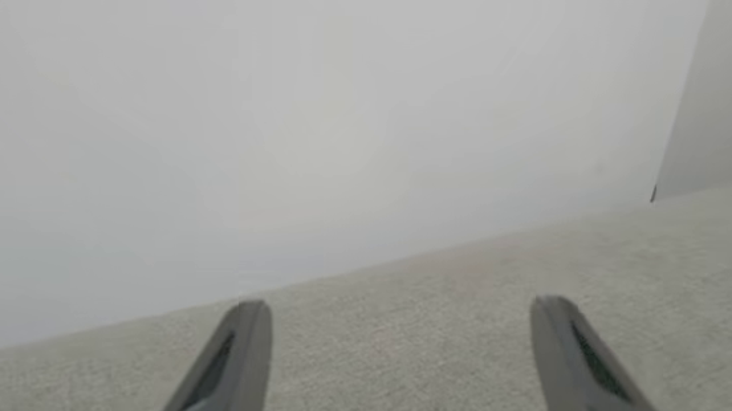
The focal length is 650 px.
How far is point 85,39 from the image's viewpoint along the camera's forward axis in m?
0.354

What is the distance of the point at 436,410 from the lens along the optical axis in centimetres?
22.7

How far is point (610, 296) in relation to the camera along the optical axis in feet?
0.992

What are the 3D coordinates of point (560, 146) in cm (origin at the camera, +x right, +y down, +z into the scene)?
(17.4, -5.3, 58.2)

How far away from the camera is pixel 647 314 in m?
0.286

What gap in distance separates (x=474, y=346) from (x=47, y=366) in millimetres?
165

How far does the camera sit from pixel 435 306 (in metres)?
0.292

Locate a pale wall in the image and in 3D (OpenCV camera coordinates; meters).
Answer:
[92, 27], at (-0.144, -0.093, 0.353)

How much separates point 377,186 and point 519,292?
20.5cm

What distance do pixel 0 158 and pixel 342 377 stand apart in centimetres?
23.0

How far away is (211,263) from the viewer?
441 millimetres

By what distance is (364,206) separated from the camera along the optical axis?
0.491 metres

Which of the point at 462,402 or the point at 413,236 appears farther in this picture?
the point at 413,236

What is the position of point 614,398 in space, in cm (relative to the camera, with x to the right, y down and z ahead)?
(3.1, 2.4, 7.9)

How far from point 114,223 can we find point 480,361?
9.70 inches

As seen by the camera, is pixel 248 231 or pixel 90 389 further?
pixel 248 231

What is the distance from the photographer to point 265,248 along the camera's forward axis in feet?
1.505

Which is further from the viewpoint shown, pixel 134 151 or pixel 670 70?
pixel 670 70
